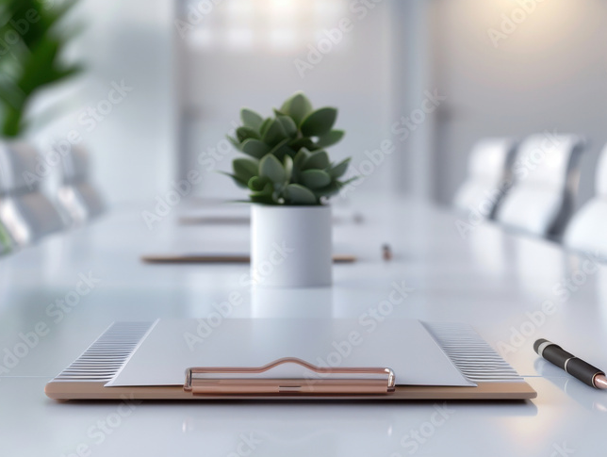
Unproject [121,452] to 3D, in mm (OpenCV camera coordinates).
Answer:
(-115, 141, 535)

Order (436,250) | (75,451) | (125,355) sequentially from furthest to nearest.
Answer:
(436,250), (125,355), (75,451)

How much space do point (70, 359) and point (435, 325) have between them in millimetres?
386

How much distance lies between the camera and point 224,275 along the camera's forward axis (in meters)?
1.35

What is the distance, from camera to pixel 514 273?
1.37 m

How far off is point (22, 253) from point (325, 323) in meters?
0.99

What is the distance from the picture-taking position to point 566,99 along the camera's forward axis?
5.88 meters

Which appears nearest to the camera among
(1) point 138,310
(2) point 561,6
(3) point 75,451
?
(3) point 75,451

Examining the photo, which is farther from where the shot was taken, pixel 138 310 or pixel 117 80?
pixel 117 80

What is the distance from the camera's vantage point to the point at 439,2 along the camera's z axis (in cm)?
573

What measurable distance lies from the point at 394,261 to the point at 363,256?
0.08 metres

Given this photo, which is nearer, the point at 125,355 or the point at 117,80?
the point at 125,355

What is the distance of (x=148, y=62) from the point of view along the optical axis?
5.87 metres

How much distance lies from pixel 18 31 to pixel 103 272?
4.19 meters

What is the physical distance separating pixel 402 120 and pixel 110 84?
206cm

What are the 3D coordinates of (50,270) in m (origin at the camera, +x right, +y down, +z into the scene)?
(-0.42, 0.07, 1.40)

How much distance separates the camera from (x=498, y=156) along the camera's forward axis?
3583mm

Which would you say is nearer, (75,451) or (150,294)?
(75,451)

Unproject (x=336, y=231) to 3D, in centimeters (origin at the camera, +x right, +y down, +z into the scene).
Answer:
(8, 1, 209)

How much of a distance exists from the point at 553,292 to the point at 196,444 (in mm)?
749

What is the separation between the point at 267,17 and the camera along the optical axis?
18.9 feet

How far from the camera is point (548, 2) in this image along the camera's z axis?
19.0 ft

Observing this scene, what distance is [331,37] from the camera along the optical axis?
5.83m
